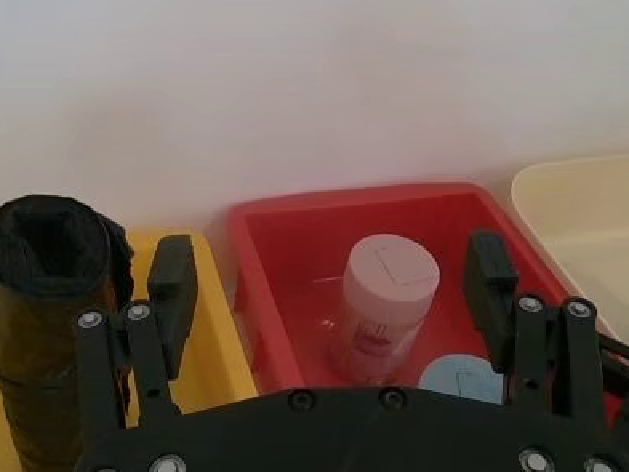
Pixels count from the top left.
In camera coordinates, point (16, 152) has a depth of 30.3 cm.
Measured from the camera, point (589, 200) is 50.4 cm away.
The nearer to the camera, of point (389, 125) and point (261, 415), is point (261, 415).
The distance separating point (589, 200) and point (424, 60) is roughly 21.7 cm.
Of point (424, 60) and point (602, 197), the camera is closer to point (424, 60).
